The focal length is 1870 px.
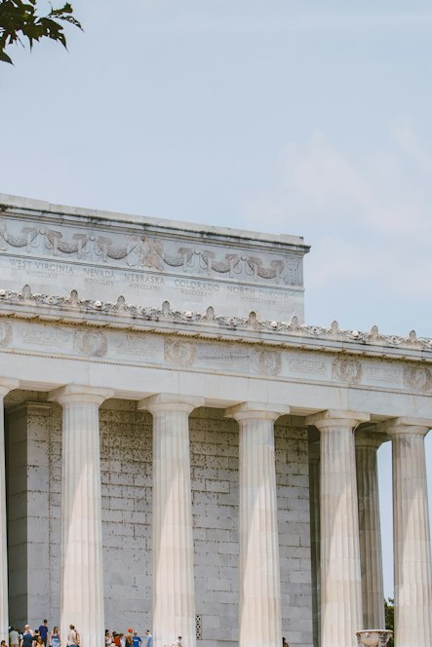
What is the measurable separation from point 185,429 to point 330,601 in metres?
9.22

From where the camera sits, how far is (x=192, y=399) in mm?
72250

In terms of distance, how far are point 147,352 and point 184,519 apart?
21.6ft

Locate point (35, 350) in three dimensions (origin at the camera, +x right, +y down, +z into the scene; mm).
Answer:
(-6716, 1001, 69553)

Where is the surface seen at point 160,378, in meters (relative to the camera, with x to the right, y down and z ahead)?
(-2.13, 2.12, 71.77)

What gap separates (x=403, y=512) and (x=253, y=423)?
24.1ft

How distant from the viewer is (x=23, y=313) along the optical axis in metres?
69.1

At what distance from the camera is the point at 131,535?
76.4 metres

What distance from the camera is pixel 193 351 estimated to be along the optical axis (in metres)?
72.8

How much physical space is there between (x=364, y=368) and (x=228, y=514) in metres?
8.87

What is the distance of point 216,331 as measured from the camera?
72.8 meters

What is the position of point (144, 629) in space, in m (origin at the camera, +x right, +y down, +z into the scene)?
(-2.90, 12.49, 75.68)

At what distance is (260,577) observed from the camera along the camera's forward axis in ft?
237

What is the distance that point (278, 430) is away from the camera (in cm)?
7987

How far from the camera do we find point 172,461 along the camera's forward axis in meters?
71.7

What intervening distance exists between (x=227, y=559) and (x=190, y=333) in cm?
1129

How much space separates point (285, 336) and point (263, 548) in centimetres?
845

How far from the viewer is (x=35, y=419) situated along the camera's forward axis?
243ft
